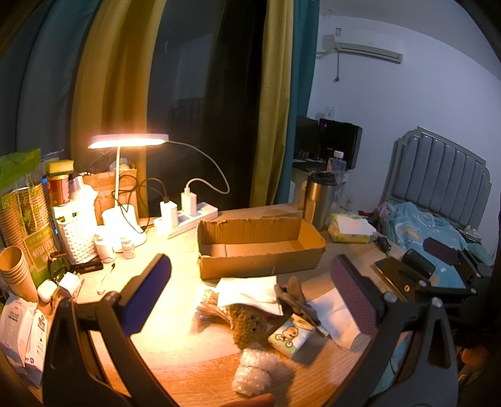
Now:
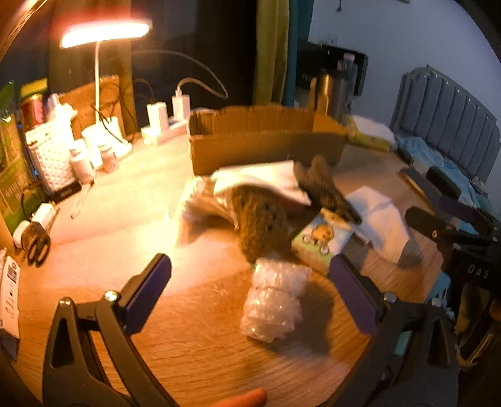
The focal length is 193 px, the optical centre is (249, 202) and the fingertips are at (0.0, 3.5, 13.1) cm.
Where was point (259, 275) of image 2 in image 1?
[244, 358]
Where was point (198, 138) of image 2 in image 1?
[205, 256]
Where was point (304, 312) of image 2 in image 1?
[272, 381]
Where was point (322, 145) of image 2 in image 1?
[302, 257]
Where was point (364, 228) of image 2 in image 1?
[325, 325]
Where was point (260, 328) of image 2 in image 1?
[243, 387]
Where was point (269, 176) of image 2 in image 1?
[256, 292]
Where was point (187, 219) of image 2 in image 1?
[197, 317]
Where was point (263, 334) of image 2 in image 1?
[245, 391]
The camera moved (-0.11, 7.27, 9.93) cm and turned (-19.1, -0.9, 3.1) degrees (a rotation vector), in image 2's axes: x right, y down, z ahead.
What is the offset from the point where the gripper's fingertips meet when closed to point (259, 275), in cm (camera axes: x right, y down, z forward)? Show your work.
Match in image 1: (244, 358)
Lens distortion: too large to triangulate
Estimated depth ≈ 14.7 cm
Right of the camera ≈ 0.8 cm
Down from the camera ≈ 5.8 cm
From the fingertips = (right, down, depth) − fingertips = (0.8, 5.8, 14.7) − (0.0, 3.5, 13.1) = (0.8, 2.3, 1.6) cm
Would the fingertips close on that exact spot? no
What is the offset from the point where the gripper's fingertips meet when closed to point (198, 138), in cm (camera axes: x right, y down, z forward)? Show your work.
Match in image 1: (205, 256)
Lens distortion: too large to triangulate
Estimated depth ≈ 23.5 cm
Right of the camera ≈ -6.5 cm
Down from the camera ≈ -8.4 cm
From the fingertips = (right, down, depth) − fingertips = (-6.5, -8.4, 23.5) − (0.0, 3.5, 13.1) = (-6.5, -11.9, 10.4) cm
Would the fingertips close on that exact spot? no
